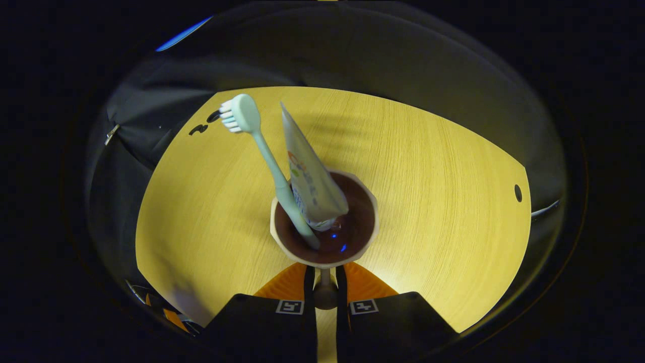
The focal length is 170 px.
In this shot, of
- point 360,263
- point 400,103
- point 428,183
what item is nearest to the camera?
point 360,263

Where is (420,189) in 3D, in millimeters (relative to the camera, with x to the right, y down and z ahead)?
(152, 7, 222)

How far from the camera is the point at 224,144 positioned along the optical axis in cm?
29.2

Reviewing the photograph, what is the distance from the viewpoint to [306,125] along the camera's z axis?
0.948 ft

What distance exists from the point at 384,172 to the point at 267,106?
312 mm

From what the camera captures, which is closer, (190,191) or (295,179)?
(295,179)

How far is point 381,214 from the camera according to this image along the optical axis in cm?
21.3

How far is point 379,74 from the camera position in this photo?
23.3 cm

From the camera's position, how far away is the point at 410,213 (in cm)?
20.9

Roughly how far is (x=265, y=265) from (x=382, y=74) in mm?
429

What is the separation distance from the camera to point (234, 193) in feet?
0.80

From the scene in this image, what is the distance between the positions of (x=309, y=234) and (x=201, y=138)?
40.1 cm

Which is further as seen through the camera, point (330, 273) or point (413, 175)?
point (413, 175)

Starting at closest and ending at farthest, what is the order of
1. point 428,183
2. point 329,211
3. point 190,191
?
point 329,211 < point 428,183 < point 190,191

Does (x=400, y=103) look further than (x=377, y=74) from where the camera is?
Yes

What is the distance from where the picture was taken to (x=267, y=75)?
1.000 feet

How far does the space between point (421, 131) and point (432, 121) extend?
6.2 cm

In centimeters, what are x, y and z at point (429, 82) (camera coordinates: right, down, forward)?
(20.3, -22.5, 19.7)

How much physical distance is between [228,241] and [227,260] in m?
0.04

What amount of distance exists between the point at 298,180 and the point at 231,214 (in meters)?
0.20

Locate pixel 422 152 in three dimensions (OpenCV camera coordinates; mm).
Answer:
(179, -68, 248)

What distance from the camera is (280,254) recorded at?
0.20 m

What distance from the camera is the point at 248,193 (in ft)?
0.79
